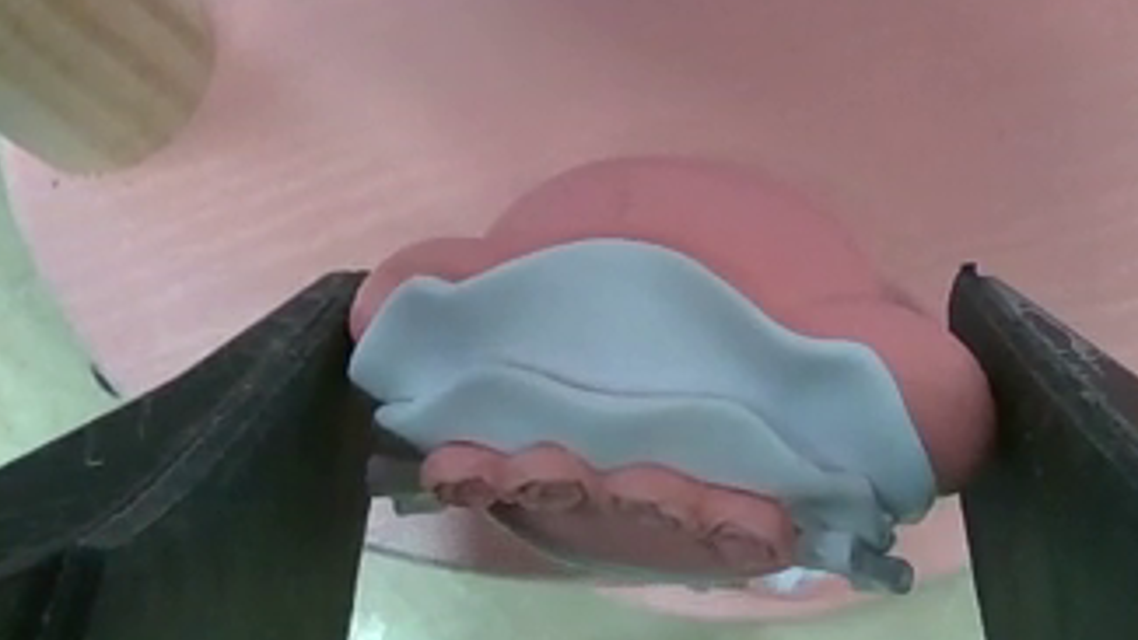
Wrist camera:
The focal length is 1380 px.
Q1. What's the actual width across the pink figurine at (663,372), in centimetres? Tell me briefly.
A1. Measured across, the pink figurine at (663,372) comes to 3.7 centimetres.

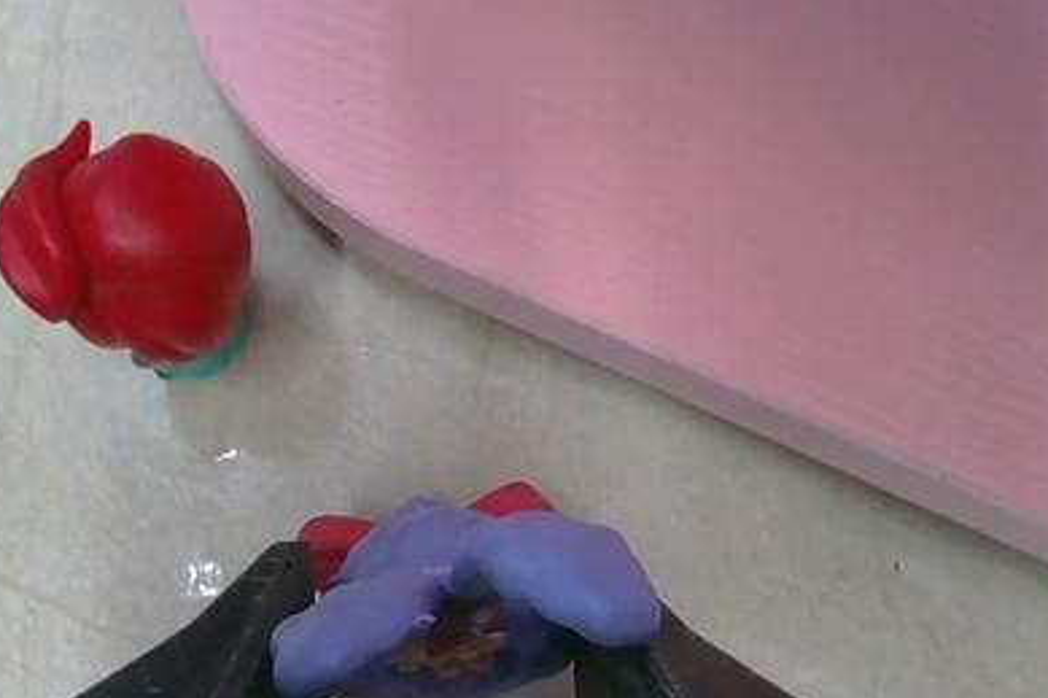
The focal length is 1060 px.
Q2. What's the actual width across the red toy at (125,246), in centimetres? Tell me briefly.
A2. Measured across, the red toy at (125,246) comes to 3.8 centimetres.

